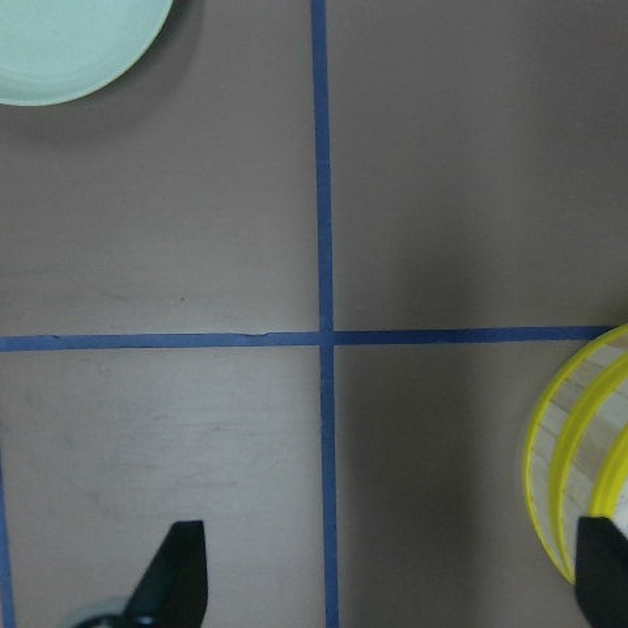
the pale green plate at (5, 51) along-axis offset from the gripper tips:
26.5 cm.
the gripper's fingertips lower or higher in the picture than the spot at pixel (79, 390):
Lower.
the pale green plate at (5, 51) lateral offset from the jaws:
23.6 cm to the left.
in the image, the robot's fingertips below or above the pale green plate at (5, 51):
Below.
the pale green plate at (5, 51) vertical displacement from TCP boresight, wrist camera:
20.8 cm up.
